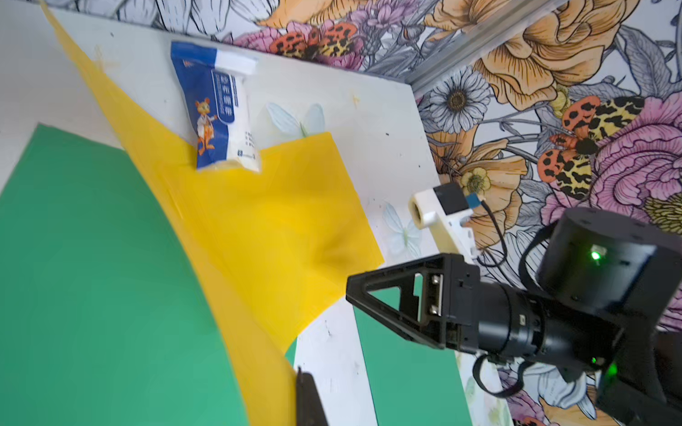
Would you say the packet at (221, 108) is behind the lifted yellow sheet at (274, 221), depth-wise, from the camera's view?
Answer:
No
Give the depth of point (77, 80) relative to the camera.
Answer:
26.1 centimetres
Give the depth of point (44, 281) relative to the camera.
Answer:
21.0 centimetres
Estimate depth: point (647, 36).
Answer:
50.4 centimetres
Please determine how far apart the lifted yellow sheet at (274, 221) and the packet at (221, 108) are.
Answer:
13.4 centimetres
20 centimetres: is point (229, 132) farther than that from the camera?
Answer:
Yes
